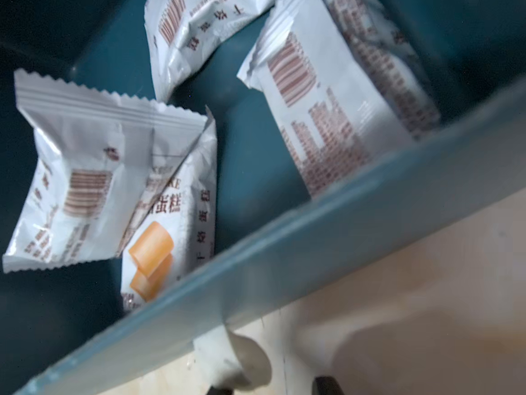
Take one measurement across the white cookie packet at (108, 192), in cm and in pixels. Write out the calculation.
Physical size: about 6.9 cm
Opposite edges: (104, 259), (115, 93)
Size in the image = sqrt((115 - 104)^2 + (259 - 93)^2) = 166 px
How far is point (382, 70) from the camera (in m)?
0.09
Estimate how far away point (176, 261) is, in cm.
12.8
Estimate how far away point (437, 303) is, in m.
0.09
